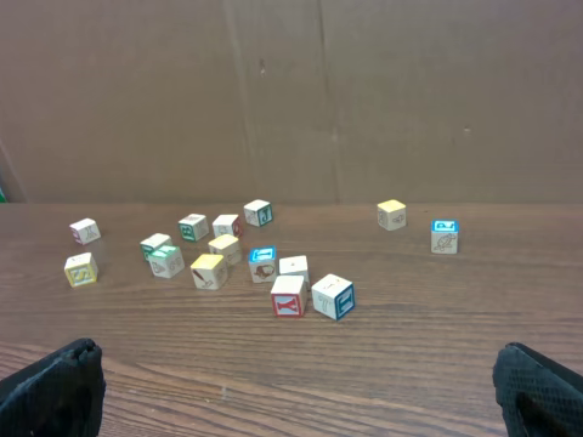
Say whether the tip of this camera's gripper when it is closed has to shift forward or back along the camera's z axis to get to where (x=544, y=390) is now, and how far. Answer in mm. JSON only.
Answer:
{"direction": "back", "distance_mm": 19}

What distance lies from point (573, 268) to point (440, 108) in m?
0.264

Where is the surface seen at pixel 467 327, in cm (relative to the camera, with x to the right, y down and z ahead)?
(16.0, 9.9, 35.1)

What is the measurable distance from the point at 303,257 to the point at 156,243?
0.219 metres

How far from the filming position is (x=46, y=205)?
862 millimetres

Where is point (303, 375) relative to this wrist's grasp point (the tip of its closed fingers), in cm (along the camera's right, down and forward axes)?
(0.6, 9.8, 23.7)

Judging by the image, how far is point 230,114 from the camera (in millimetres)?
653

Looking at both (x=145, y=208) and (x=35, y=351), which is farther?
(x=145, y=208)

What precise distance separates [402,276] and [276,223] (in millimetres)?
235

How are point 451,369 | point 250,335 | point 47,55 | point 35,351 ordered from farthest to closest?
point 47,55 → point 35,351 → point 250,335 → point 451,369

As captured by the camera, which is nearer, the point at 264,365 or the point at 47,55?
the point at 264,365

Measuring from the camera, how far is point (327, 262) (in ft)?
1.598

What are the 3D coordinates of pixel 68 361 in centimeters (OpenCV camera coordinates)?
(-4.6, 2.9, 8.2)

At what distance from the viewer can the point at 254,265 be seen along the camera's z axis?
1.508 ft

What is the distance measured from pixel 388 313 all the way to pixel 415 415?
0.116 metres

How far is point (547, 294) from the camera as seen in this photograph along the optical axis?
1.223 ft

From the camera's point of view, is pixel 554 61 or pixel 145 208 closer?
pixel 554 61

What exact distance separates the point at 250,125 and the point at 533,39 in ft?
1.354

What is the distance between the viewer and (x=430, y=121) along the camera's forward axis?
0.551 metres

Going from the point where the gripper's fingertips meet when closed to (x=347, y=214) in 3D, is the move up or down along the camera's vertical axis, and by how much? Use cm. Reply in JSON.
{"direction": "up", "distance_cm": 4.1}

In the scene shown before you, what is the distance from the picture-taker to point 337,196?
0.652 metres

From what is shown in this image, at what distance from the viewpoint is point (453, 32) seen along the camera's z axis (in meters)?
0.493

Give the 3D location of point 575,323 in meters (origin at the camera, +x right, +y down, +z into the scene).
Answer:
(0.249, 0.092, 0.334)

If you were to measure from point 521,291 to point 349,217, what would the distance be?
0.266m

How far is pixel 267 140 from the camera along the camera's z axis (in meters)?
0.650

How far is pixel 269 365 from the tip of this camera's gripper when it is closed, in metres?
0.270

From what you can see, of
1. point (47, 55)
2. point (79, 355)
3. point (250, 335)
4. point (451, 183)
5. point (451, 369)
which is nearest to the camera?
point (79, 355)
